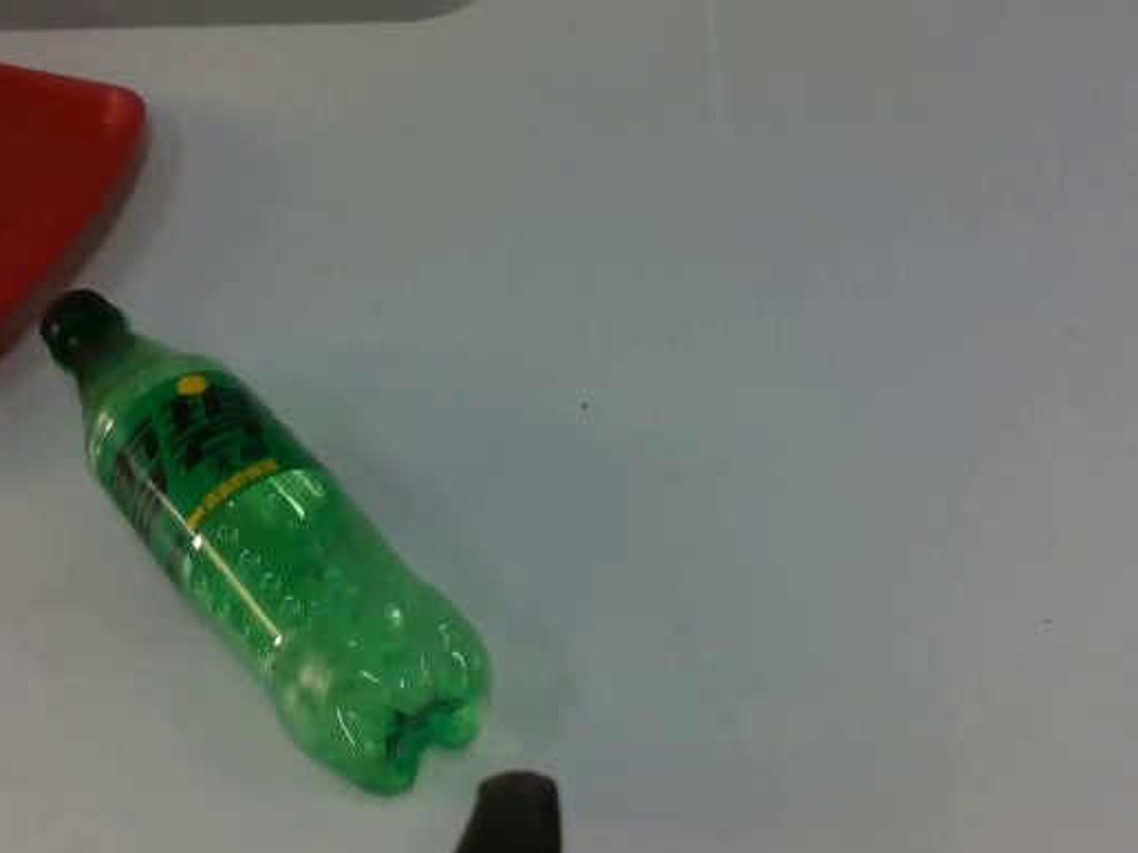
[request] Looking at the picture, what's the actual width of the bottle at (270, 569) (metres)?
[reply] 0.062 metres.
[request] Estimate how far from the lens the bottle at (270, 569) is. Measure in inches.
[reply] 16.8 inches.
